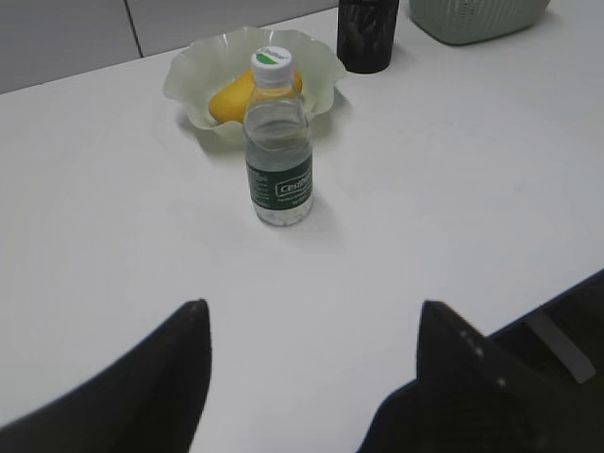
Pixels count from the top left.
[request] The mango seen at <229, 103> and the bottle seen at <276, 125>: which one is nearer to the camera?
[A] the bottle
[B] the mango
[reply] [A]
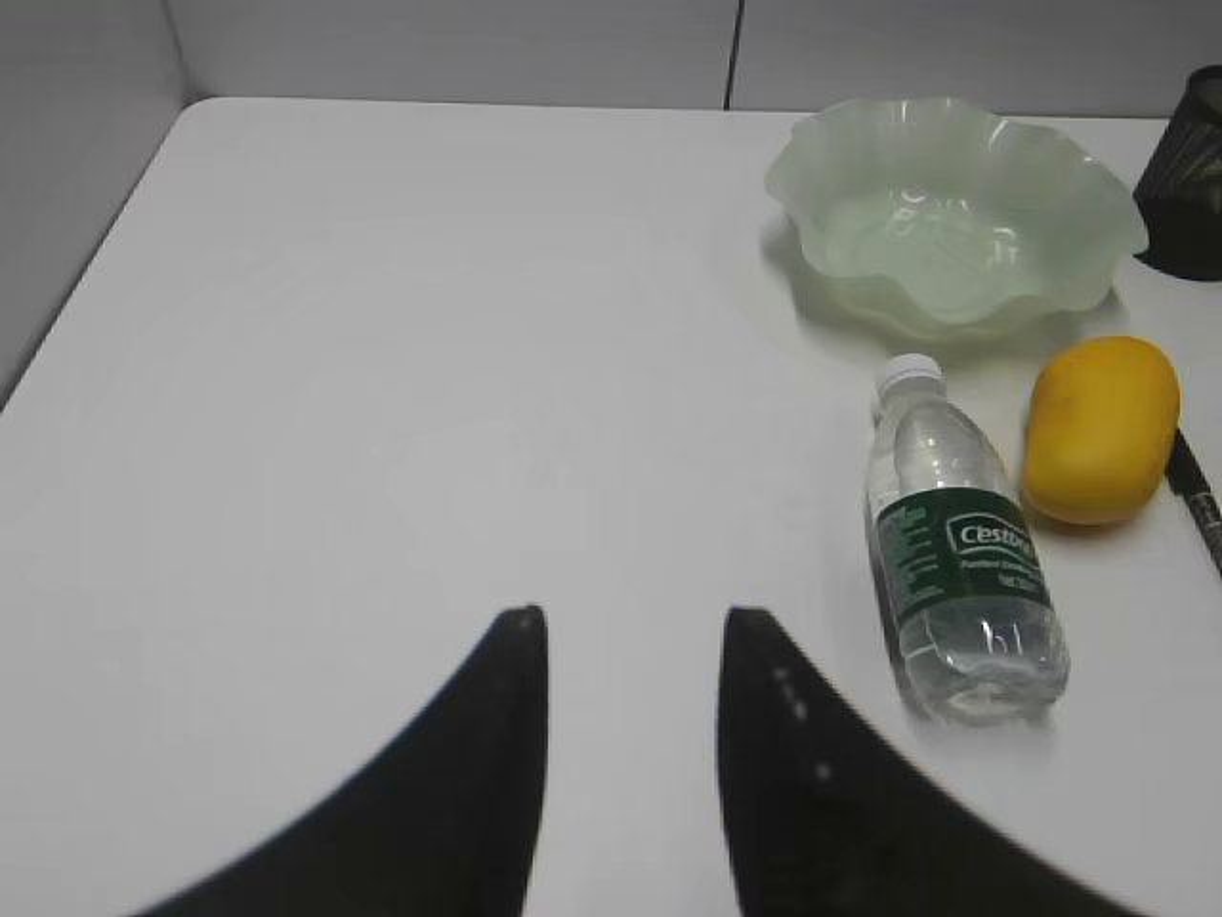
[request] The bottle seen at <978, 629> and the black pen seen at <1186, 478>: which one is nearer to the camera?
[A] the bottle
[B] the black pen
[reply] [A]
